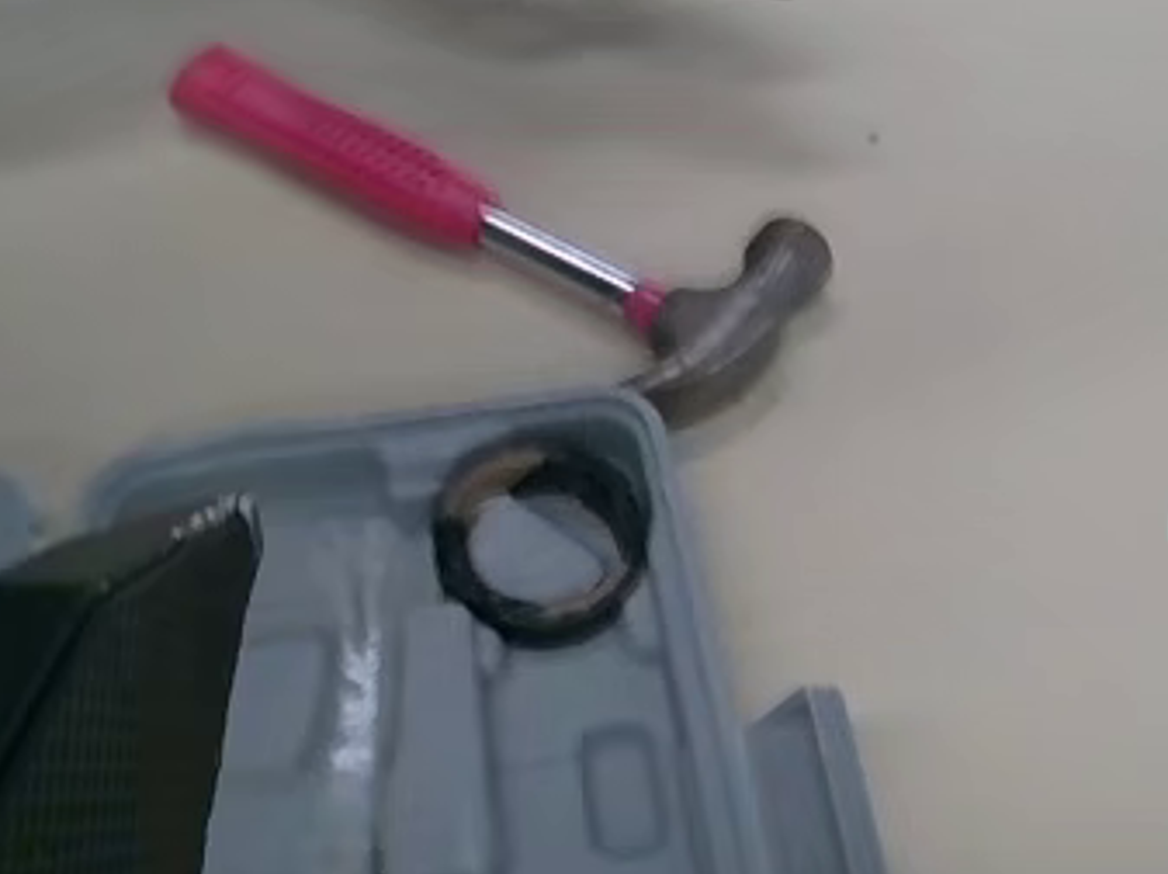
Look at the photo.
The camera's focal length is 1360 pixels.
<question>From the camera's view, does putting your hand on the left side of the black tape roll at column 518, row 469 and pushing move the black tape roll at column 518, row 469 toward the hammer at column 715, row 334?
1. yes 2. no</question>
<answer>1.</answer>
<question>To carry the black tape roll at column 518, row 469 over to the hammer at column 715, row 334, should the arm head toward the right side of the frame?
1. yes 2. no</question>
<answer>1.</answer>
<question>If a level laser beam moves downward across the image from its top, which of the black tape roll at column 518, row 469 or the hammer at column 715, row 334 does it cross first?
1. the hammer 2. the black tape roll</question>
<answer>1.</answer>
